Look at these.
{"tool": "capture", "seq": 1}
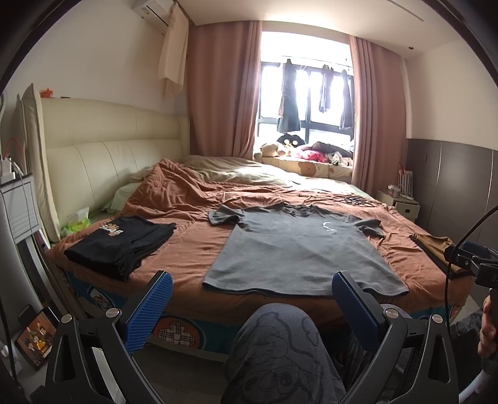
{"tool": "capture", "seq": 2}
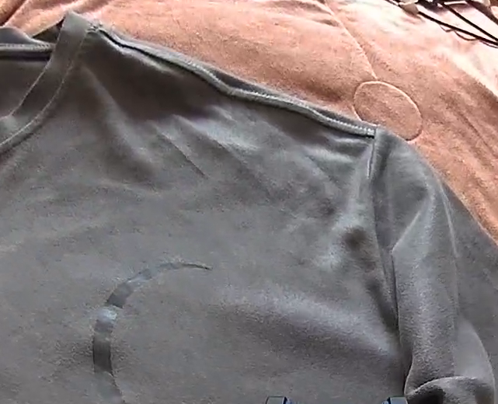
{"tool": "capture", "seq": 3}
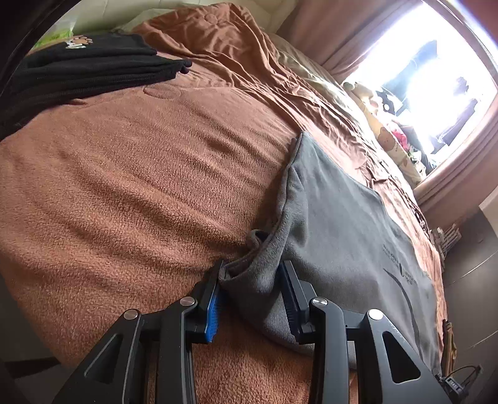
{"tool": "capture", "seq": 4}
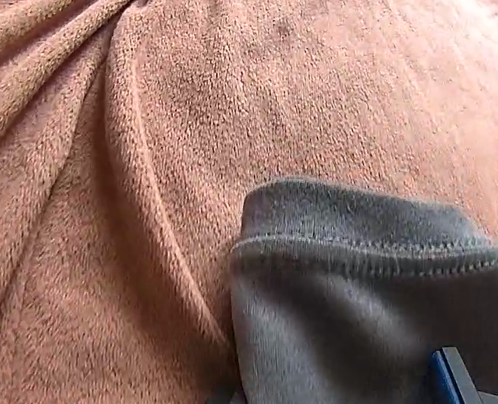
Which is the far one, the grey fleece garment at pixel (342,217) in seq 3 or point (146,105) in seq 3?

the grey fleece garment at pixel (342,217) in seq 3

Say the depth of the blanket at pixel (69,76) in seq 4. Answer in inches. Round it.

5 inches

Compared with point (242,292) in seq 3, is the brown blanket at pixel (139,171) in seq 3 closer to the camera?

nope

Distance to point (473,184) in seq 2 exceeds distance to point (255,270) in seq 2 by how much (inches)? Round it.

3 inches

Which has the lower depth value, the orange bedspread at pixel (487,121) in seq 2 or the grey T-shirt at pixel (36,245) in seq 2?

the grey T-shirt

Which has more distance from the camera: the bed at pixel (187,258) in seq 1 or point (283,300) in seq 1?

the bed at pixel (187,258) in seq 1

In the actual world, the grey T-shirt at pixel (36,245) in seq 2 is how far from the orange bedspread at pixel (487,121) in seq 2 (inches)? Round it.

13 inches

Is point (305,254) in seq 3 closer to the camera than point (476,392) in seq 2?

yep

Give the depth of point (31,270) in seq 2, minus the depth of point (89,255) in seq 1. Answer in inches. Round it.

-7 inches

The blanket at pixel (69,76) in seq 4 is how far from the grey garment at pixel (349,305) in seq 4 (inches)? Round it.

4 inches

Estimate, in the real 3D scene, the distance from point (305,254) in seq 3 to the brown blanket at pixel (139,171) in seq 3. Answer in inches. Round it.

6 inches

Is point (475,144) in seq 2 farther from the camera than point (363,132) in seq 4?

yep

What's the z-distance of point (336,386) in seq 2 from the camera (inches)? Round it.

8 inches

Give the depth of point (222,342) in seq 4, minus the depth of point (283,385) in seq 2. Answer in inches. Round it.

-3 inches

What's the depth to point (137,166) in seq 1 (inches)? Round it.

43 inches

